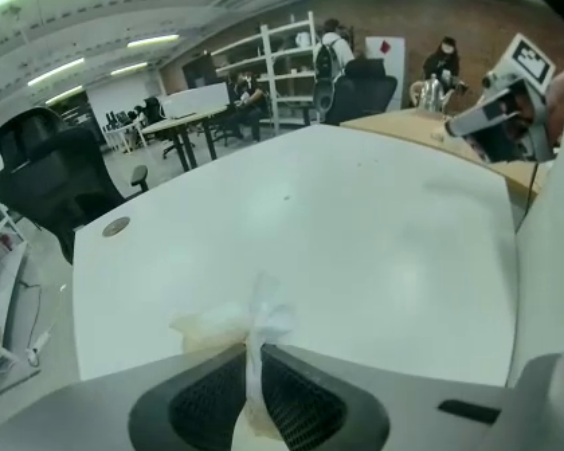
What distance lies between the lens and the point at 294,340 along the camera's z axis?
0.468 feet

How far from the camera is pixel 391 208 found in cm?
27.6

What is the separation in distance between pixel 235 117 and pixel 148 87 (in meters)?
3.217

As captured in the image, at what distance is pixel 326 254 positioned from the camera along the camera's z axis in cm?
21.5

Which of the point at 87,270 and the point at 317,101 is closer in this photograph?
the point at 87,270

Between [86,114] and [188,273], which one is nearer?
[188,273]

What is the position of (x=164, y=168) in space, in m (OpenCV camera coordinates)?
(-1.824, -0.952, 2.858)

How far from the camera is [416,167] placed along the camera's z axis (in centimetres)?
39.3

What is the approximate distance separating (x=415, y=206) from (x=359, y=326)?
21.7 cm

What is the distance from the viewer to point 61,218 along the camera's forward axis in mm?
541

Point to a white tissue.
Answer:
(234, 321)

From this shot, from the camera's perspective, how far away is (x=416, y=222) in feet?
0.821

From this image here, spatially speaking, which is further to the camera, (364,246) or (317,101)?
(317,101)

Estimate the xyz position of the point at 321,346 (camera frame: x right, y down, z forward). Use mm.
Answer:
(32, 91, 138)

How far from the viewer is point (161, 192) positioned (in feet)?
1.229

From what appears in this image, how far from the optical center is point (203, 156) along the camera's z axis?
3.059m

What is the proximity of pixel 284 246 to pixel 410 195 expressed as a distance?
0.227 m

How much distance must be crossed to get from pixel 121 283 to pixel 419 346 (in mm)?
309
